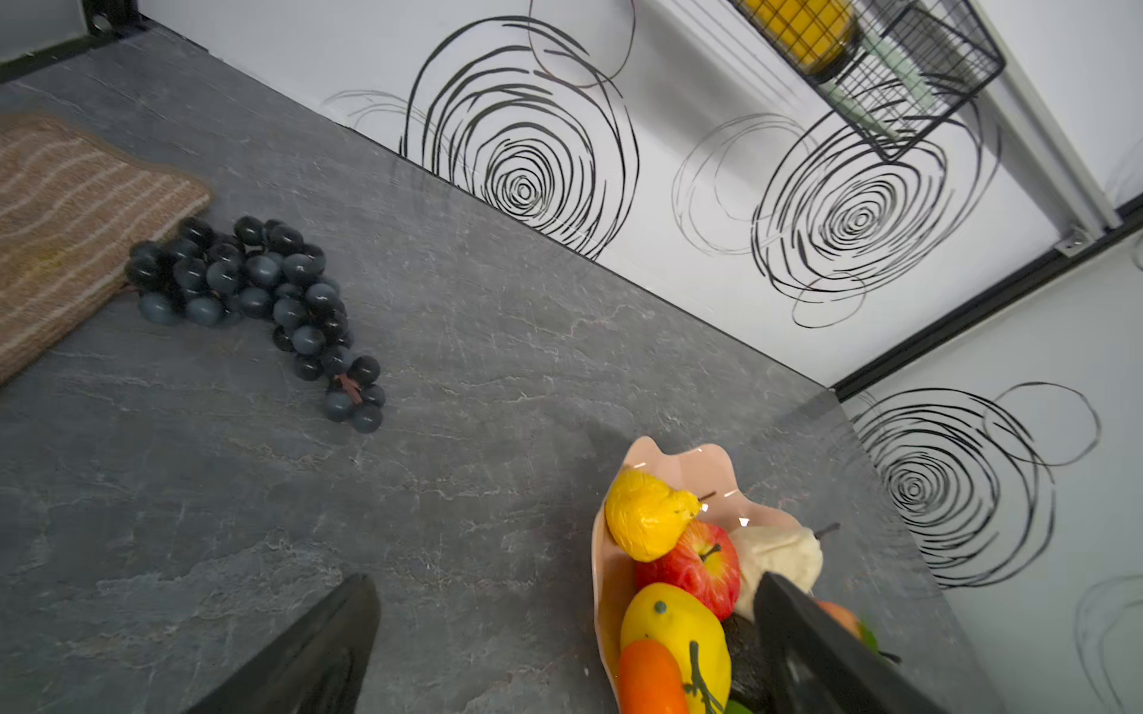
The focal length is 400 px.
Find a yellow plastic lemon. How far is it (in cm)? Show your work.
Position in the image: (649, 511)
Endpoints: (606, 500), (680, 534)
Span in the image = √((680 - 606)² + (534 - 500)²) = 81 px
Physical span ≈ 5.2 cm
Depth = focal length · physical span / span in the image = 400 · 5.2 / 81 = 25.7 cm
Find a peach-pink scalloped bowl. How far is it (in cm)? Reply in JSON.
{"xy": [700, 469], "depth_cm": 36.5}
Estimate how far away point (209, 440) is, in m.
0.228
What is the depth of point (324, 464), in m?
0.252
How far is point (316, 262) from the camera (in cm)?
27.2
